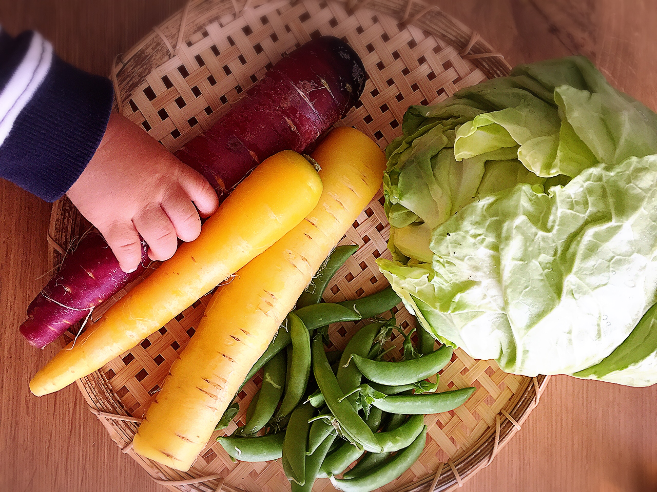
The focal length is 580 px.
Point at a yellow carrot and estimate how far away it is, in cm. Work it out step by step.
Pixel: (257, 307)
Endpoints: (152, 456), (370, 141)
Size in the image = sqrt((370 - 152)^2 + (456 - 141)^2) = 383 px
Physical size: about 18.5 cm
Distance from the camera = focal length * physical size / size in the image = 580 * 18.5 / 383 = 28.0 cm
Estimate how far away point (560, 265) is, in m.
0.220
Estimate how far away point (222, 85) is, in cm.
30.1
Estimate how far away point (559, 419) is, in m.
0.320
